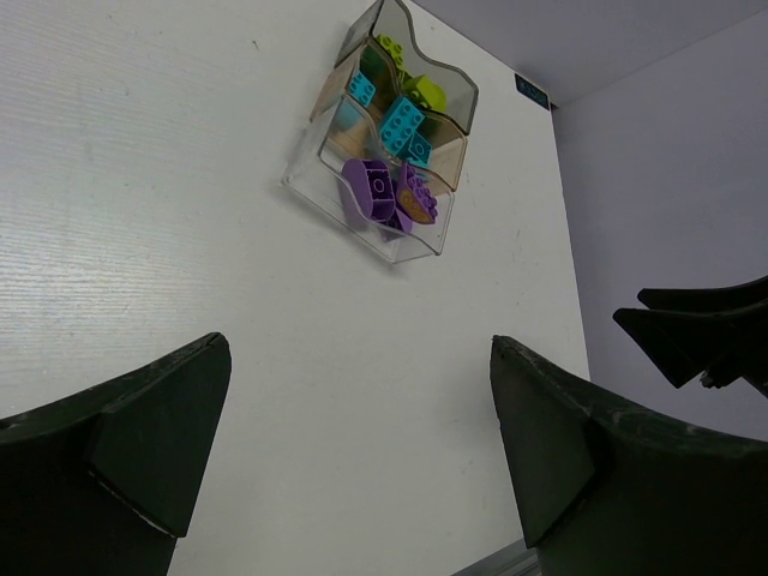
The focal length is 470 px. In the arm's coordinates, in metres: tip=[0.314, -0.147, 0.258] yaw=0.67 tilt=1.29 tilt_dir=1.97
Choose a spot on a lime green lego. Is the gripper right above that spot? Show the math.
Lime green lego: pixel (423, 90)
Going straight down, the gripper lands at: (127, 391)
Error right in the picture ≈ 0.228 m
Error up in the picture ≈ 0.331 m
Picture right, in the arm's axes = (cos(yaw), sin(yaw)) = (cos(0.67), sin(0.67)) = (0.784, 0.621)
Picture up, in the arm's axes = (-sin(yaw), cos(yaw)) = (-0.621, 0.784)
Move = error right × picture right + error up × picture up = 0.228 × (0.784, 0.621) + 0.331 × (-0.621, 0.784) = (-0.027, 0.401) m
New position = tip + move = (0.314, -0.147) + (-0.027, 0.401) = (0.287, 0.254) m
Length of the move = √((-0.027)² + 0.401²) = 0.402 m
Lined up (within 0.02 m)? 0.402 ≥ 0.02, so no
